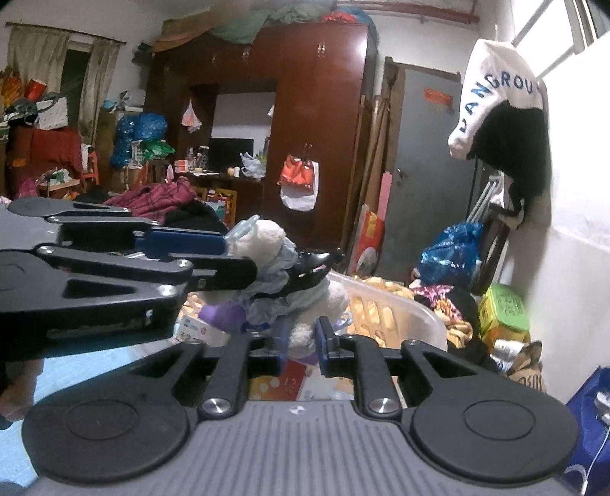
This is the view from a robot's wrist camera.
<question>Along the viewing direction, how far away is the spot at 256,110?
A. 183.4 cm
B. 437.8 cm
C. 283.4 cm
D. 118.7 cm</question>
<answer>C.</answer>
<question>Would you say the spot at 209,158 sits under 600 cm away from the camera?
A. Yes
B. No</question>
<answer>A.</answer>
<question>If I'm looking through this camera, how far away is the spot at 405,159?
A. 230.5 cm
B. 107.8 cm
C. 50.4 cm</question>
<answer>A.</answer>
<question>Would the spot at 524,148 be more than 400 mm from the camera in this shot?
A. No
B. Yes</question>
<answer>B.</answer>
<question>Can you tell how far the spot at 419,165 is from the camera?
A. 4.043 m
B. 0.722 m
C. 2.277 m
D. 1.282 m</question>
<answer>C.</answer>
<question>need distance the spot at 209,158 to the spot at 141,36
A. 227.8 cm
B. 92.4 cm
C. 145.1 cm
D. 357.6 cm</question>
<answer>A.</answer>
